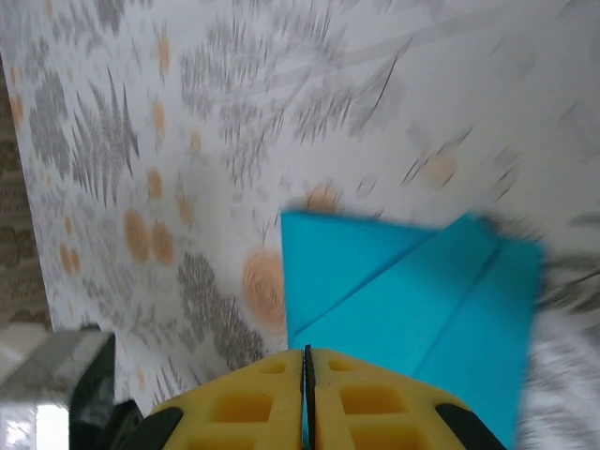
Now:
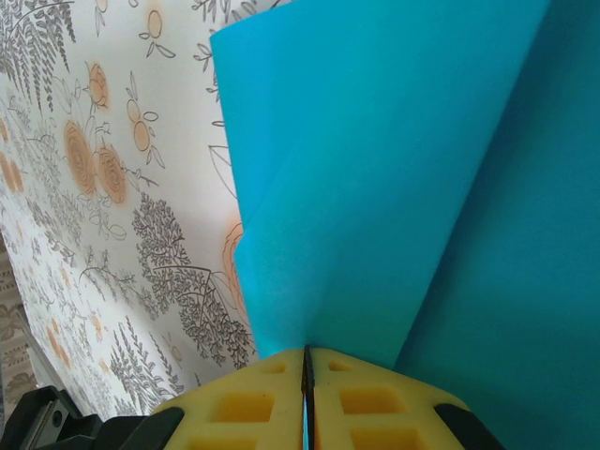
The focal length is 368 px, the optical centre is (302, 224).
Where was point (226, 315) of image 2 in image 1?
[247, 328]
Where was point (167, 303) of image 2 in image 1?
[203, 333]
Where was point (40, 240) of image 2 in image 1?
[91, 312]
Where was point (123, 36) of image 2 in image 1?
[174, 151]
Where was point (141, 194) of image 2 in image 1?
[184, 252]
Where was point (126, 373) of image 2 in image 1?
hidden
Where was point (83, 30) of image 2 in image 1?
[146, 150]
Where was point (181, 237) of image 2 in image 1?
[213, 278]
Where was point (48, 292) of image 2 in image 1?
hidden
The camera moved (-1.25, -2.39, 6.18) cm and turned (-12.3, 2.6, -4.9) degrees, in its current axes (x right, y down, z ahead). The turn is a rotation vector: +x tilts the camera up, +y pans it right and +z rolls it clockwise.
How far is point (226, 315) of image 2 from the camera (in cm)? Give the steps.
Same point in image 1: (247, 328)
Lens distortion: small
With the camera's turn undone = (247, 328) rotated by (12.3, -2.6, 4.9) degrees = (227, 241)
Disparity in y = 241 − 315 = -74 px
Pixels from centre = 241 − 224 = 17 px
Depth = (focal length × move down − pixels from centre × move ahead) / disparity = (368 × (-2.39) − 17 × 6.18) / (-74) = (-879.52 − 105.06) / (-74) = -984.58 / (-74) = 13.3 cm
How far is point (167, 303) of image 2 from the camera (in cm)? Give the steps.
Same point in image 1: (203, 333)
Lens distortion: small
With the camera's turn undone = (203, 333) rotated by (12.3, -2.6, 4.9) degrees = (183, 243)
Disparity in y = 243 − 303 = -60 px
Pixels from centre = 243 − 224 = 19 px
Depth = (focal length × move down − pixels from centre × move ahead) / disparity = (368 × (-2.39) − 19 × 6.18) / (-60) = (-879.52 − 117.42) / (-60) = -996.94 / (-60) = 16.6 cm
